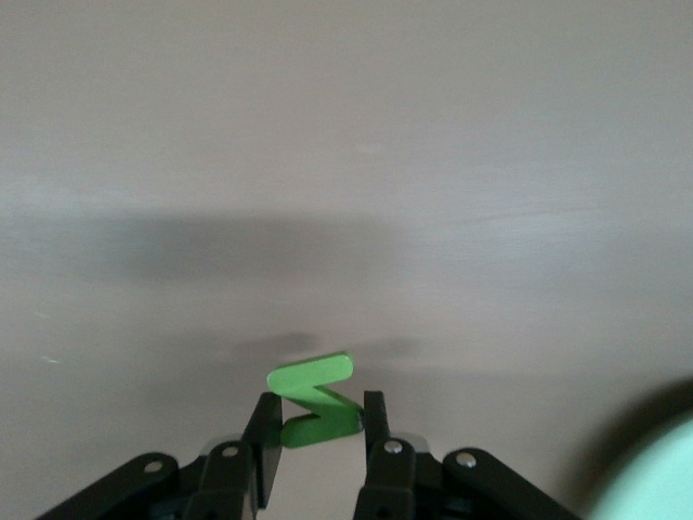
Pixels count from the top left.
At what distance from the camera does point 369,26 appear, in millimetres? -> 187 mm.
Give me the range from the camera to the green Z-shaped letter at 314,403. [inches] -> 5.7 in.
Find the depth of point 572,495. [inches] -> 7.7 in.
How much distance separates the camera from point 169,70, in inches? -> 7.4 in.
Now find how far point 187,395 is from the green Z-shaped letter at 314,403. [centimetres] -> 8.1 cm.
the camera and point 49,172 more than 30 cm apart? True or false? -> False.
